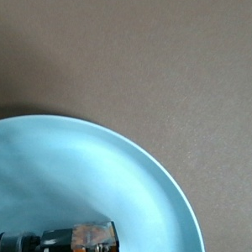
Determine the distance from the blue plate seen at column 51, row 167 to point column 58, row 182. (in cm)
1.0 cm
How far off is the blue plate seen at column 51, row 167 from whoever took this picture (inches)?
7.3 in
